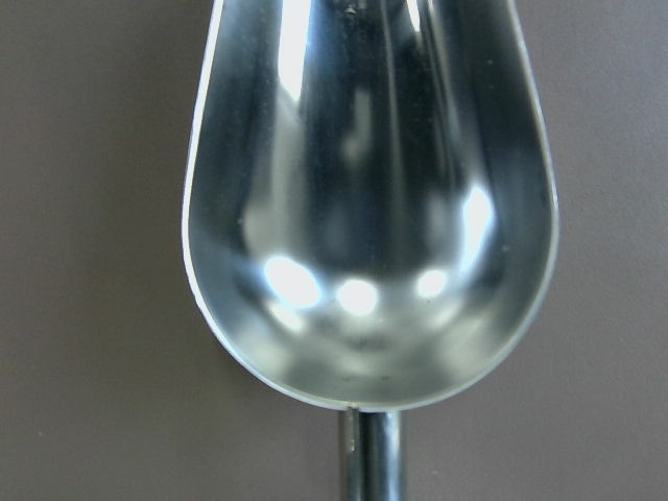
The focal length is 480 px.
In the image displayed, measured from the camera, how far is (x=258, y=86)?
5.89 inches

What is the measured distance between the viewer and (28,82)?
6.43 inches

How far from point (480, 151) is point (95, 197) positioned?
132 millimetres

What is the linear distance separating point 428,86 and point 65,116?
0.122 metres

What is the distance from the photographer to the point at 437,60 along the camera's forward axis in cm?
14.8

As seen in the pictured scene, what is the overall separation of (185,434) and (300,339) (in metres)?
0.067

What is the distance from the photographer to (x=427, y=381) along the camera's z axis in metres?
0.151

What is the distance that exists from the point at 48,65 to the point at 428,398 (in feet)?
0.545

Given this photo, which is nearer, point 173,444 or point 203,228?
point 203,228

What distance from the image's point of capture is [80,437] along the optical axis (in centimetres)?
18.3

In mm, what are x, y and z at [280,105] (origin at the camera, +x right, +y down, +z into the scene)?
(-17, -45, 150)

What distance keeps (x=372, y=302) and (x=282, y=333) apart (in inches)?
1.21

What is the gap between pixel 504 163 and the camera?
15.6cm

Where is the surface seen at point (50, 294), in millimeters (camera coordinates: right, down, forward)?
(-103, 17, 175)

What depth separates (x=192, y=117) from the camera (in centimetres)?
16.3

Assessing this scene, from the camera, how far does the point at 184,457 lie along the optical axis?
0.183 metres

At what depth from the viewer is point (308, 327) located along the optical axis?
155 millimetres

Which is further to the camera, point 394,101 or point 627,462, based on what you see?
point 627,462

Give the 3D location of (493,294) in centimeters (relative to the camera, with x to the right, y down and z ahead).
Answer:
(5.2, 1.5, 16.1)

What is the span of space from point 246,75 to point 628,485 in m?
0.199

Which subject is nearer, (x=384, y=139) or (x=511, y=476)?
(x=384, y=139)
